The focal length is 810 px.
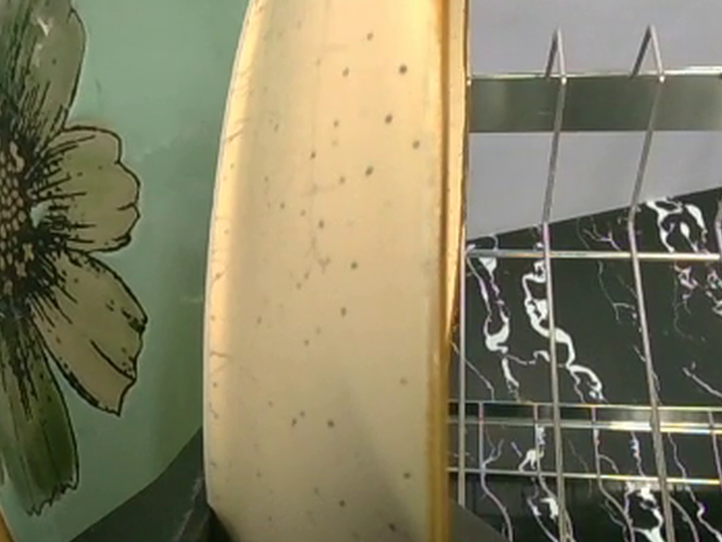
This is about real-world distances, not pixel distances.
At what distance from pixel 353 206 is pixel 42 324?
82 millimetres

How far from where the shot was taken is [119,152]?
16.9cm

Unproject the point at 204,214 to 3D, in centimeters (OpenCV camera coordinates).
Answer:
(-3.9, -1.4, 19.9)

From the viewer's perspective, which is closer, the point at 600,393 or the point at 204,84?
the point at 204,84

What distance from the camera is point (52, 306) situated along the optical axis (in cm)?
14.3

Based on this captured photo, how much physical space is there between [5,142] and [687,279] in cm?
62.4

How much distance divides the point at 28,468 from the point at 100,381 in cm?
3.3

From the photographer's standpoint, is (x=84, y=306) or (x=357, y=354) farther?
(x=84, y=306)

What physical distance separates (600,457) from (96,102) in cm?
51.0

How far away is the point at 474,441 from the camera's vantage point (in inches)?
23.72

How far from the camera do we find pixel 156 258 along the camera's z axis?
179 millimetres

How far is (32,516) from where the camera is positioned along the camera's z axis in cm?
12.1

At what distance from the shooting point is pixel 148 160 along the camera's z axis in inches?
7.04

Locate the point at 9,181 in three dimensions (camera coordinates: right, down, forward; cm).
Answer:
(-5.8, -1.5, 13.1)

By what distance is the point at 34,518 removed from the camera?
0.121m

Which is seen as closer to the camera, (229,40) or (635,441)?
(229,40)

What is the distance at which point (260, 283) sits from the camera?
0.295ft

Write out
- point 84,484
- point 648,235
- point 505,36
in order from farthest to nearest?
point 648,235, point 505,36, point 84,484

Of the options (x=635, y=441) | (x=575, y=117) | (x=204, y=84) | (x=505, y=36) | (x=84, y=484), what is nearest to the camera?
(x=84, y=484)

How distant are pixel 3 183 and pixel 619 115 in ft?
0.713

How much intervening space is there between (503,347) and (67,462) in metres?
0.533

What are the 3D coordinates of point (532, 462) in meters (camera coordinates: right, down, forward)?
(0.124, 0.140, 0.589)

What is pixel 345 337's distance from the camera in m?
0.080
